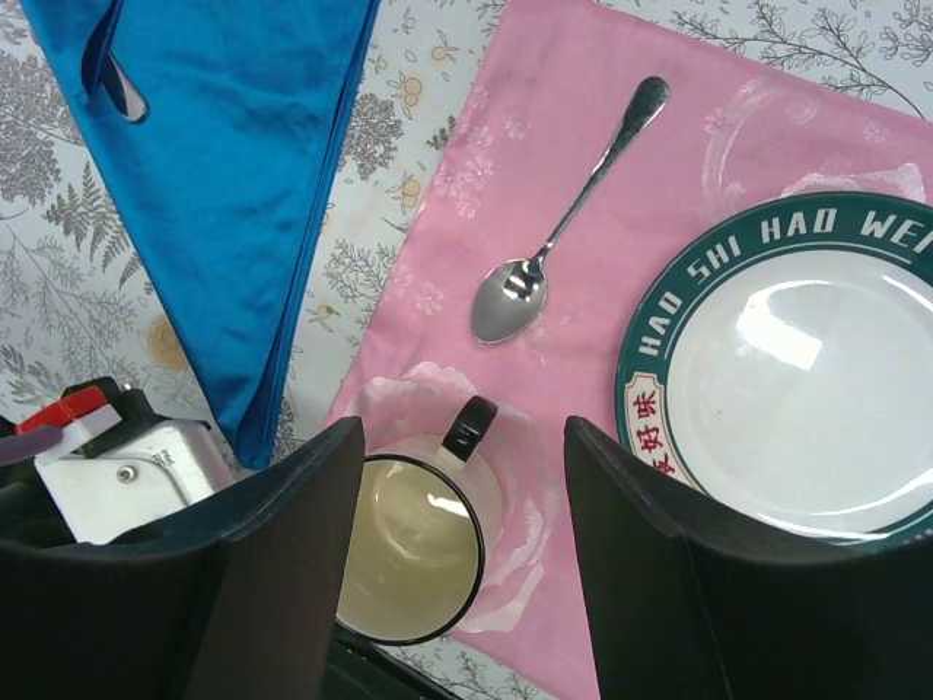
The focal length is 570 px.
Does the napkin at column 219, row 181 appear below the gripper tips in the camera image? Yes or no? No.
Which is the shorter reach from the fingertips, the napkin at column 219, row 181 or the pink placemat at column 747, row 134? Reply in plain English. Comparing the napkin at column 219, row 181 with the pink placemat, the fingertips are nearer to the pink placemat.
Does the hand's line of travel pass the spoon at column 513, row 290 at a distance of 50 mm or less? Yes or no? No.
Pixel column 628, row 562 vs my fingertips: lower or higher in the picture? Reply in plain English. In the picture, pixel column 628, row 562 appears lower than the fingertips.
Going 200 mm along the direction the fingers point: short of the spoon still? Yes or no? No.
